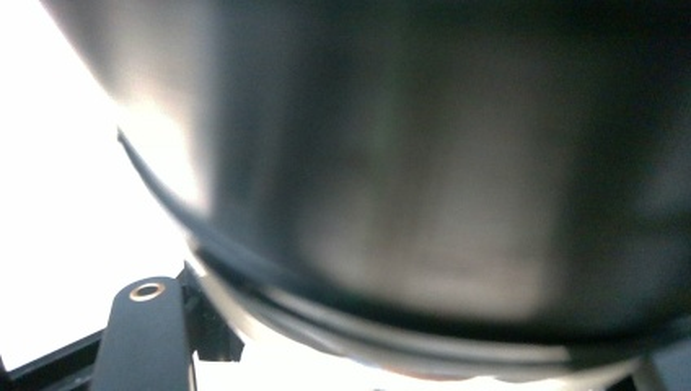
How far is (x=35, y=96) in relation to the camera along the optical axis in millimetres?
314

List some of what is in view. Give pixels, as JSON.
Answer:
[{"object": "held jar", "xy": [424, 180]}]

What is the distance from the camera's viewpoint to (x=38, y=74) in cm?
33.6

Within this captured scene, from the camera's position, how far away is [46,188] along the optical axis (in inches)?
10.11

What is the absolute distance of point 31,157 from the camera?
10.66 inches

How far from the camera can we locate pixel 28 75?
332 mm
